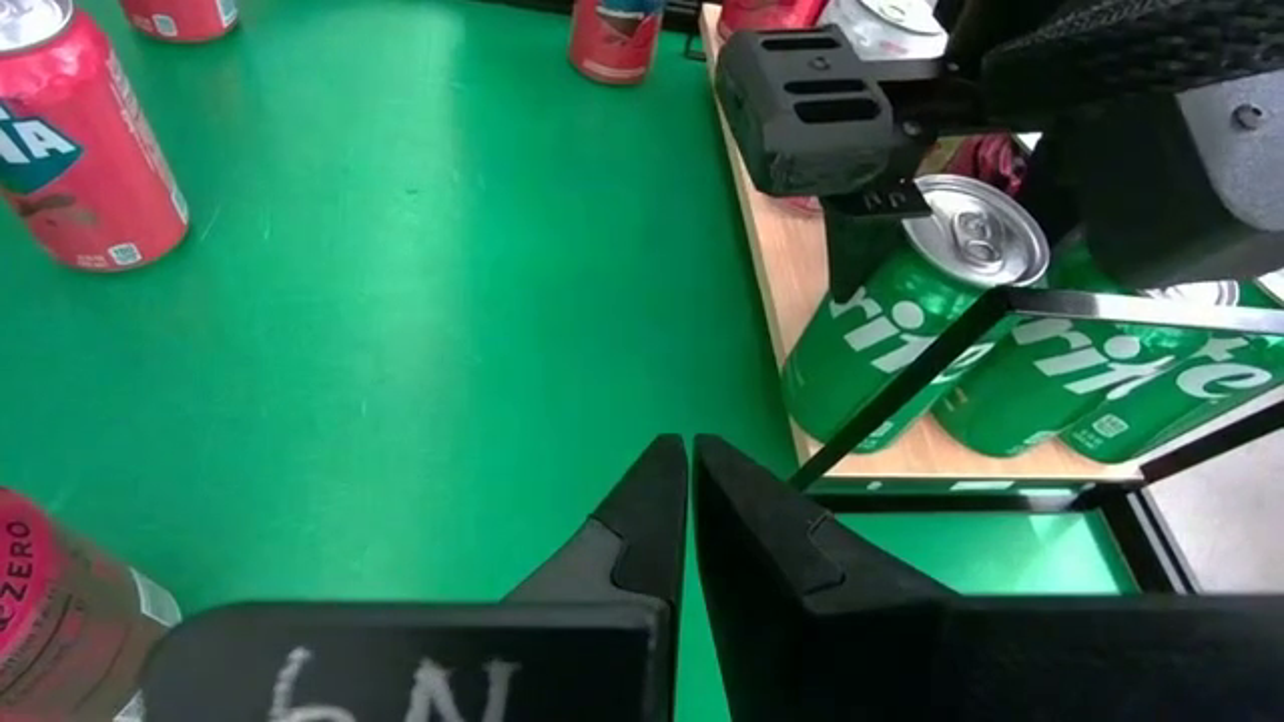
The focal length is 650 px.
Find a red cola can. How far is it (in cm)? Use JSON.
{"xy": [612, 33], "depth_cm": 46.2}
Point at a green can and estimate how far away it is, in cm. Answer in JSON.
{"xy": [1232, 372], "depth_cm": 26.7}
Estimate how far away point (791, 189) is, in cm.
16.7
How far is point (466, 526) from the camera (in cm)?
30.0
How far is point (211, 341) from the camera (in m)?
0.320
